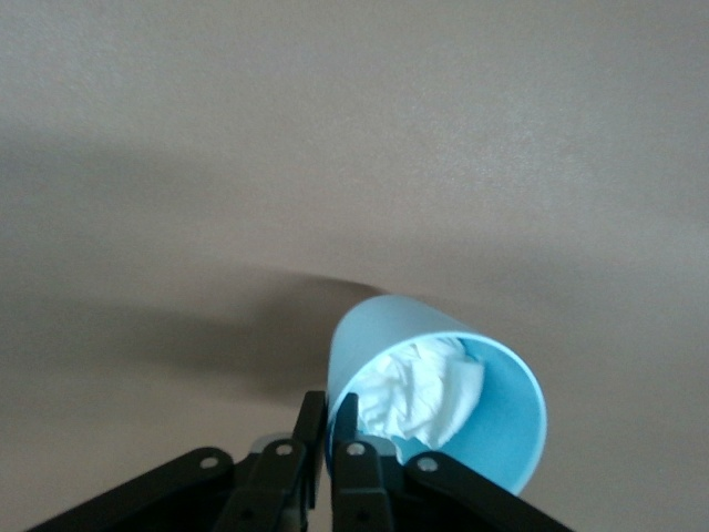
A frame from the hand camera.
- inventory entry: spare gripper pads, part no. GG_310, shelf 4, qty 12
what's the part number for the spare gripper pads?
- GG_310
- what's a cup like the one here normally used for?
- it's normally used for holding drinks.
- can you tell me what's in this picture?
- a black gripper is at the rim of a light blue cup with a crumpled white tissue or cloth inside, on a plain greyish surface.
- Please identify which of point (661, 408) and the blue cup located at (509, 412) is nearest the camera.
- The blue cup located at (509, 412) sits closer.
